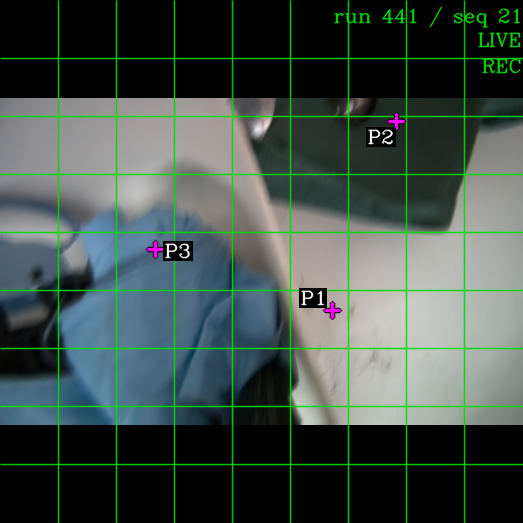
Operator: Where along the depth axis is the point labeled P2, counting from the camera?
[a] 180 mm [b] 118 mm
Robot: b
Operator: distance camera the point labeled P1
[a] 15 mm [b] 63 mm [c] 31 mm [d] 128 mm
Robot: d
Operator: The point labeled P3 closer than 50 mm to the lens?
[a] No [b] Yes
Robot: a
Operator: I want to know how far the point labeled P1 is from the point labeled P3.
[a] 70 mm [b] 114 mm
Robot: b
